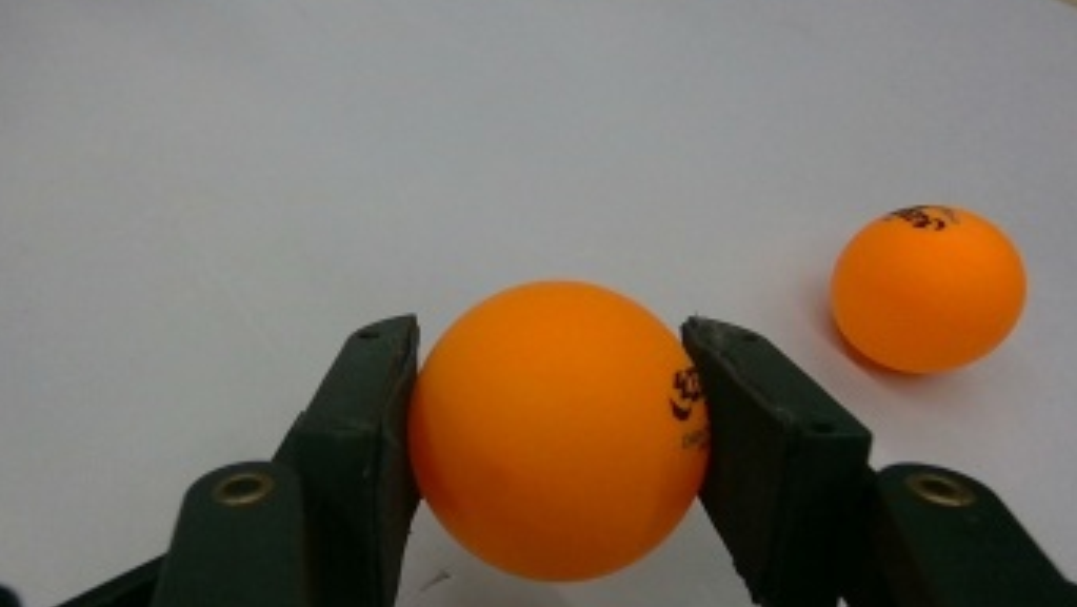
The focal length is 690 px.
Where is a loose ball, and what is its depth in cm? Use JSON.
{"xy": [926, 289], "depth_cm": 15.0}
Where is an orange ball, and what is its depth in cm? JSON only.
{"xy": [554, 428], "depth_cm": 6.8}
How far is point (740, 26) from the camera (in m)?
0.27
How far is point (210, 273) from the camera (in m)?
0.17
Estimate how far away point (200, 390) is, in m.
0.15
